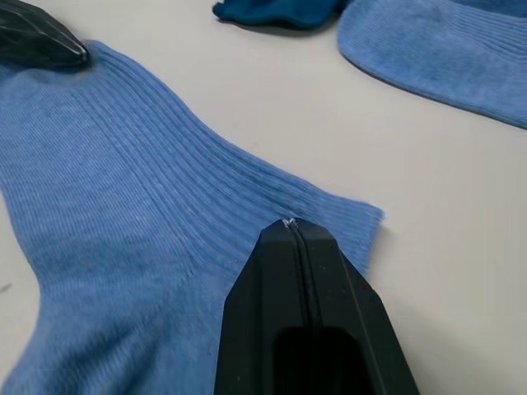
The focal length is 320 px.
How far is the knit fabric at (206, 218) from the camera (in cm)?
10.8
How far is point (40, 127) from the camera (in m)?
0.14
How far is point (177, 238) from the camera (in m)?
0.10
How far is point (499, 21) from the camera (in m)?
0.16
